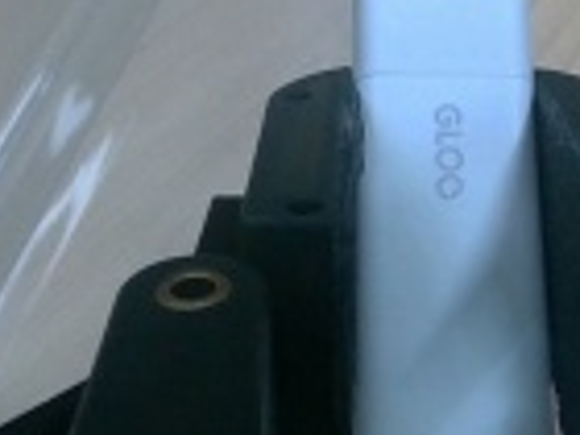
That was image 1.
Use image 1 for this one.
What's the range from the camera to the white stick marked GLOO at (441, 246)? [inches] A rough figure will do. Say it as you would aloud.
four inches
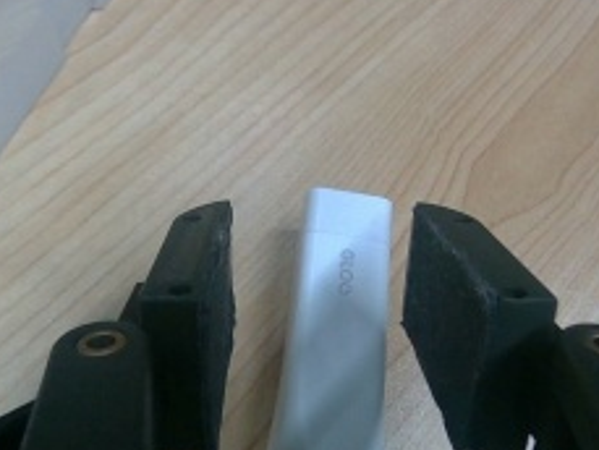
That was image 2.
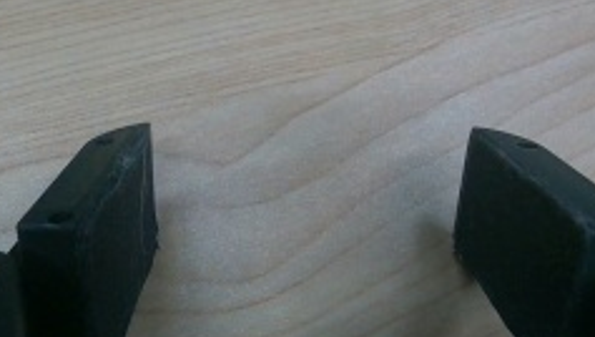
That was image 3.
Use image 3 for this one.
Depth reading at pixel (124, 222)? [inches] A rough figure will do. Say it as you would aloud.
three inches
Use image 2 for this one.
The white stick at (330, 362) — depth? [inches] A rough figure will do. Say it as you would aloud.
four inches
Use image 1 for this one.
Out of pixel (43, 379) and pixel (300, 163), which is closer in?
pixel (300, 163)
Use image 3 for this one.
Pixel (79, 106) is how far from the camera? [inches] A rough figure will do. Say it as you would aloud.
five inches
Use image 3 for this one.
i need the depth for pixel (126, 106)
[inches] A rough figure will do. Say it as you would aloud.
five inches
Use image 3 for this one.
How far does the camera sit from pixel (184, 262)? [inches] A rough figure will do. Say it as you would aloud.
four inches
